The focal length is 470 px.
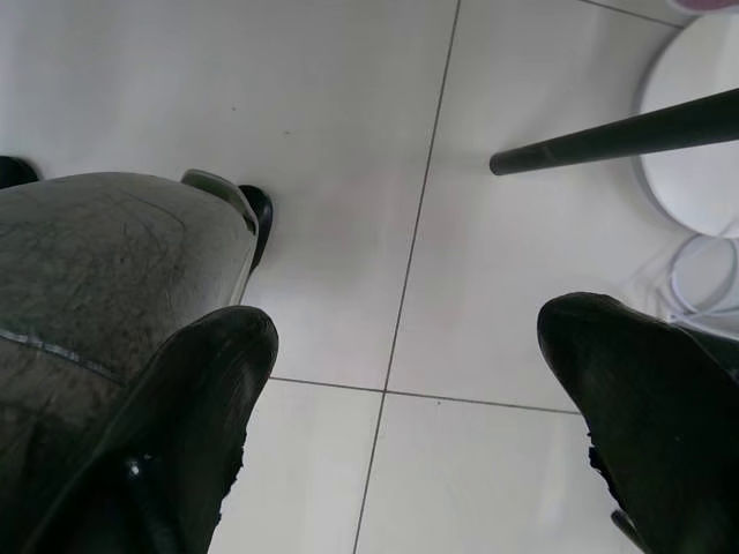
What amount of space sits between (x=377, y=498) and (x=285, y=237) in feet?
1.27

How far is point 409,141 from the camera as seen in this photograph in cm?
60.1

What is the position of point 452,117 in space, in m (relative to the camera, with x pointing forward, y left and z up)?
(0.605, -0.108, 0.197)

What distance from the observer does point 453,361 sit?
0.65 metres

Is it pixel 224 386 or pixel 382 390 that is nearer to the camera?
pixel 224 386

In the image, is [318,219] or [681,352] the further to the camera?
[318,219]

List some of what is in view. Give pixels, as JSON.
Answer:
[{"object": "black table leg", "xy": [612, 137]}]

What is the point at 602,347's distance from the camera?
80 millimetres

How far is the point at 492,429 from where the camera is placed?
0.68 meters

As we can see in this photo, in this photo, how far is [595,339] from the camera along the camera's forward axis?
0.08m

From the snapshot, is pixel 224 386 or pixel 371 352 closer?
pixel 224 386

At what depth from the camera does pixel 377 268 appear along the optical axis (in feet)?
2.01

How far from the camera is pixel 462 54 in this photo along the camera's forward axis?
0.60m

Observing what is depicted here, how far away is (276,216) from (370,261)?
13.2 centimetres

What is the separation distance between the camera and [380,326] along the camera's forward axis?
0.62m

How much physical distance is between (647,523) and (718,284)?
0.79 meters

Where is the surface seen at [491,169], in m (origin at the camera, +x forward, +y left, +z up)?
(0.621, -0.163, 0.133)

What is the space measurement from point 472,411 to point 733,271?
432mm
